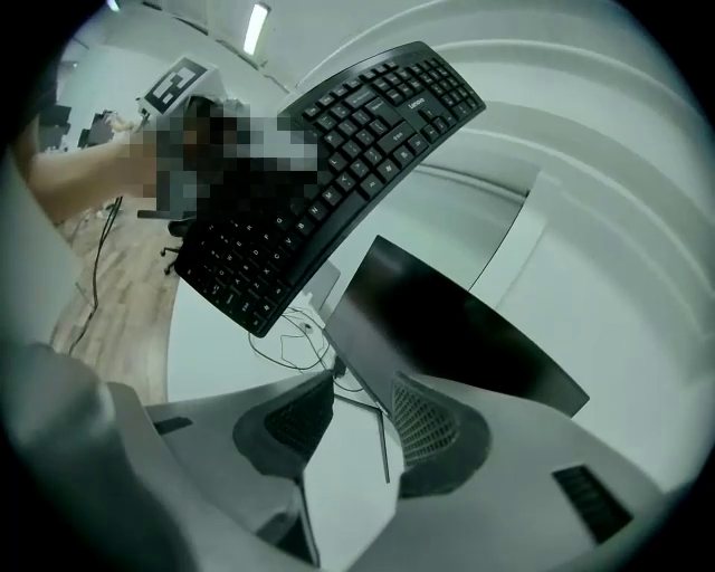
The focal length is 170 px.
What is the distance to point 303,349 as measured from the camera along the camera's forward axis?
605 millimetres

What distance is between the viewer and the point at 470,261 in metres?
0.684

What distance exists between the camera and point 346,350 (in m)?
0.502

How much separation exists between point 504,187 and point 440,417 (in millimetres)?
997

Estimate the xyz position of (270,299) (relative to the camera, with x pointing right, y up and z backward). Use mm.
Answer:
(-94, -11, -166)

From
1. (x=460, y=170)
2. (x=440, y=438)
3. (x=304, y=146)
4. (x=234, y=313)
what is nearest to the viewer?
(x=440, y=438)

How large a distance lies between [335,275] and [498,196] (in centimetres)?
90.7

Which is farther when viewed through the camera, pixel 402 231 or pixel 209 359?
pixel 402 231

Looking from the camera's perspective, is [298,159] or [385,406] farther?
[385,406]

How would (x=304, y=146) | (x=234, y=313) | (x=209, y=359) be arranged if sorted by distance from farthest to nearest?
1. (x=209, y=359)
2. (x=234, y=313)
3. (x=304, y=146)

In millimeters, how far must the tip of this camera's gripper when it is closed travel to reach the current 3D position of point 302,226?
129

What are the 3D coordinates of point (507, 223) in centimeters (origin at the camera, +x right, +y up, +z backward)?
(67.4, 30.1, -59.4)

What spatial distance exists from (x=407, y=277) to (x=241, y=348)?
1.757 ft

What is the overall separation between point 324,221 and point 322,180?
0.039m

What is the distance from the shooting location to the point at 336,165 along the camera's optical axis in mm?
136

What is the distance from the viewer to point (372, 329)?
17.55 inches

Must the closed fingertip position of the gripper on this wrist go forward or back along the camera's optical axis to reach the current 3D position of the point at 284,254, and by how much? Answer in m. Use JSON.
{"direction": "forward", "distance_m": 0.046}

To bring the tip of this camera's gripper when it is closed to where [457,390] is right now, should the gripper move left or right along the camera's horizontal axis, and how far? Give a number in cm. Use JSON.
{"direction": "right", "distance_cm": 4.8}

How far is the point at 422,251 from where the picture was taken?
32.81 inches

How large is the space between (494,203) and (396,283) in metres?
0.721

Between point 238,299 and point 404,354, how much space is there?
34.8cm

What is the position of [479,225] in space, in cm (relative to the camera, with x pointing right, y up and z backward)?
(56.9, 30.9, -67.5)

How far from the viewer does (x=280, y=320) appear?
0.670 meters

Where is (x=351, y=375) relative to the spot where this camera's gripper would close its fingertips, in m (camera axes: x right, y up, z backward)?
(-0.026, -0.268, -0.481)

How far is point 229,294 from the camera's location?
5.98 inches

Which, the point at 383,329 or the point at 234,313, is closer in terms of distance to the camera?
the point at 234,313

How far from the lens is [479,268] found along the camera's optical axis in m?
0.657
